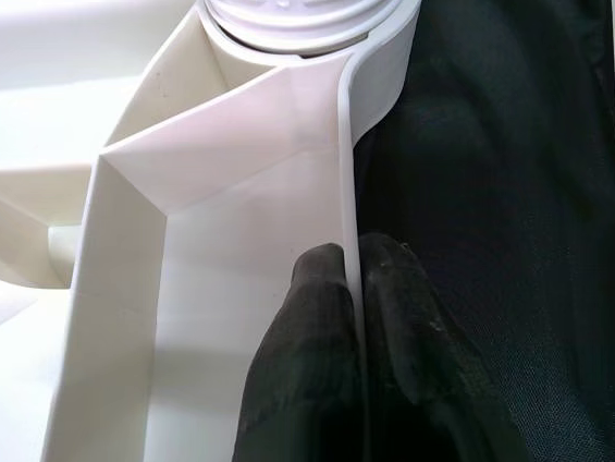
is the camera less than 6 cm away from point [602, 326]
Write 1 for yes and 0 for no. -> 0
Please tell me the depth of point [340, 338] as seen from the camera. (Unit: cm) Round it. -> approx. 6 cm
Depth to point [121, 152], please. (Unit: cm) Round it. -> approx. 13 cm
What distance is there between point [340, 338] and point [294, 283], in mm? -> approx. 17 mm
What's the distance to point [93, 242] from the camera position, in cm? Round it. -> approx. 12 cm
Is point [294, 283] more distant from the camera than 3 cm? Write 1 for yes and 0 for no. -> 1
